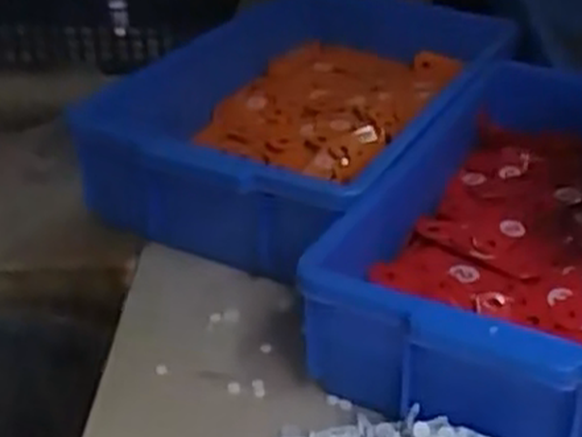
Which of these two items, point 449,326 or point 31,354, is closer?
point 449,326

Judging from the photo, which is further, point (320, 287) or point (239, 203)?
point (239, 203)

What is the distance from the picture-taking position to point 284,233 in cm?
59.8

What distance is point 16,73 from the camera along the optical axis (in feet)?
5.322

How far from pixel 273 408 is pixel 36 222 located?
2.641 ft

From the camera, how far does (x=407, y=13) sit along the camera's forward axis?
797 mm

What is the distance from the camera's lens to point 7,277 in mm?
1204

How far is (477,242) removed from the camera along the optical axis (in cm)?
59.7

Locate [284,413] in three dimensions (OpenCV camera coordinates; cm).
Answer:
(-0.4, 11.6, 54.1)

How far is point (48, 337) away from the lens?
1068 mm

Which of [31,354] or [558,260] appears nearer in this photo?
[558,260]

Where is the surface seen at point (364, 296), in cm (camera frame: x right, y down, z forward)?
(4.0, 4.2, 48.6)

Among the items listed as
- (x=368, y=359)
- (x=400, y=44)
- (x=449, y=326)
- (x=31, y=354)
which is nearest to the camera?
(x=449, y=326)

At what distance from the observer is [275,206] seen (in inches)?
22.88

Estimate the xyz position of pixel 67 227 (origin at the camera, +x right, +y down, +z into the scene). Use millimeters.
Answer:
(-293, 12, 1232)

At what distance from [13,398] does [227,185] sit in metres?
0.635

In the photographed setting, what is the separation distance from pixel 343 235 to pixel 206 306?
0.393 feet

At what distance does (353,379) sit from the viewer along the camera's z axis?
1.751 feet

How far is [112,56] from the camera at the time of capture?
158.5 cm

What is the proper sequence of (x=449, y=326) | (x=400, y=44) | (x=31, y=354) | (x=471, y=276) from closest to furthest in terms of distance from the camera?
(x=449, y=326) → (x=471, y=276) → (x=400, y=44) → (x=31, y=354)

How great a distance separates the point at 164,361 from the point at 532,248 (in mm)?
252

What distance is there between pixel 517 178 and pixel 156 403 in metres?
0.311

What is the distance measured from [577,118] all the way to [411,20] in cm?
17.7
